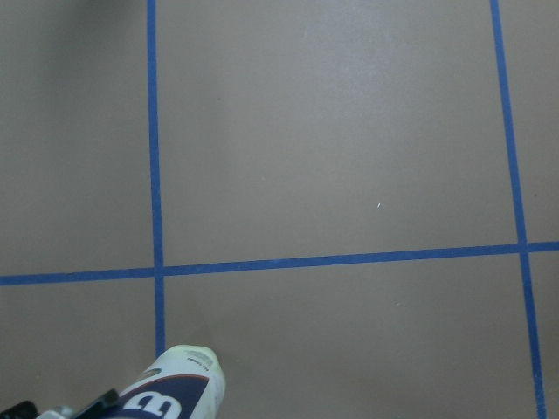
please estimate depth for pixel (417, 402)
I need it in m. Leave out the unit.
0.418
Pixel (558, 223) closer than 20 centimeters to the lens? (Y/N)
N
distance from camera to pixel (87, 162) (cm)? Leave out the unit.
44.0
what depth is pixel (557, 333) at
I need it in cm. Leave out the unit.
43.0
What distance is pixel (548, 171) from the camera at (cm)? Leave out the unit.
45.0
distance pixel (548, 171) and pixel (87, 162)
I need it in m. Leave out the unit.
0.510
